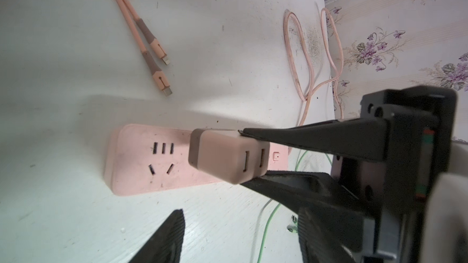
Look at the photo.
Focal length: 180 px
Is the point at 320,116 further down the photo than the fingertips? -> no
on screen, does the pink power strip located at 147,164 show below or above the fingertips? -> above
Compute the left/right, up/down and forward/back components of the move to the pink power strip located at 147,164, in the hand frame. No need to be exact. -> 3 inches to the left, 0 inches up, 1 inch forward
